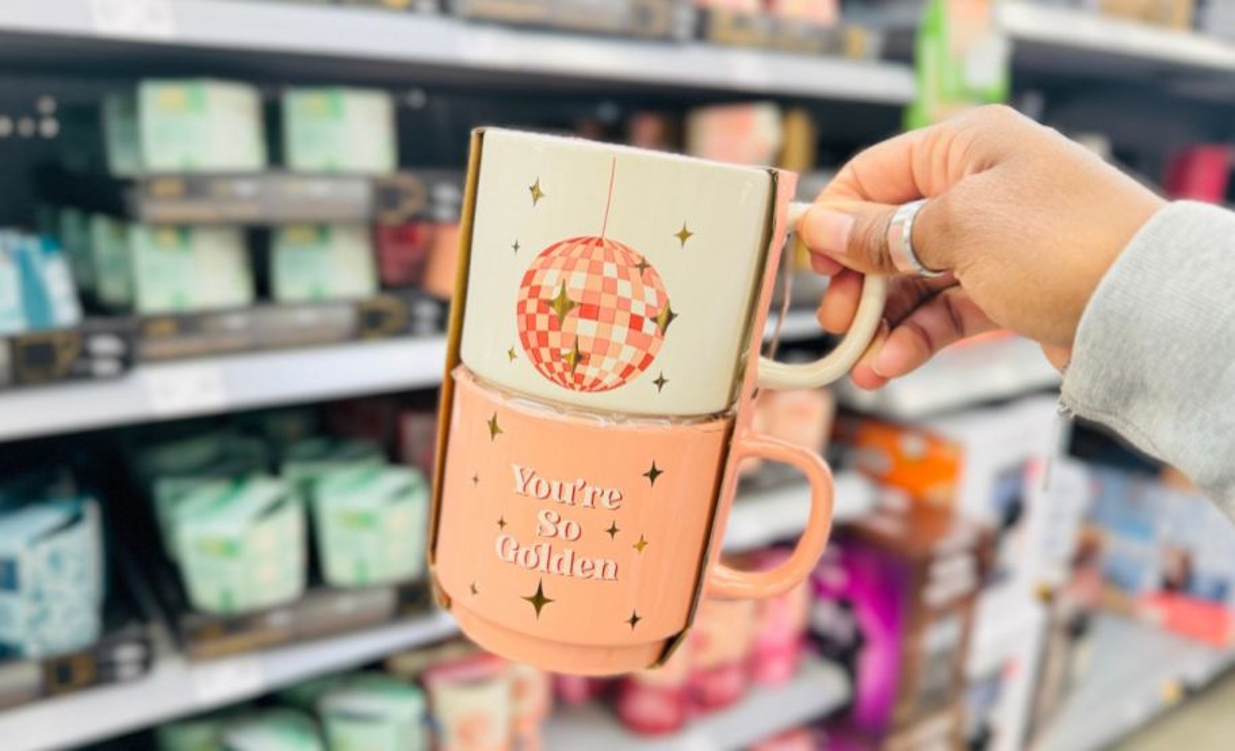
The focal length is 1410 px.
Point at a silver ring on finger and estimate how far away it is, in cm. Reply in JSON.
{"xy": [906, 241], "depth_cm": 46.3}
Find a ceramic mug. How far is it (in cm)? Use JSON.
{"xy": [629, 275], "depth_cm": 42.5}
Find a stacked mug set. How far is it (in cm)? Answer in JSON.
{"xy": [612, 397], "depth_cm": 43.4}
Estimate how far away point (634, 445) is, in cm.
43.7
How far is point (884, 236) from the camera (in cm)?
46.2
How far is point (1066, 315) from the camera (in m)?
0.456
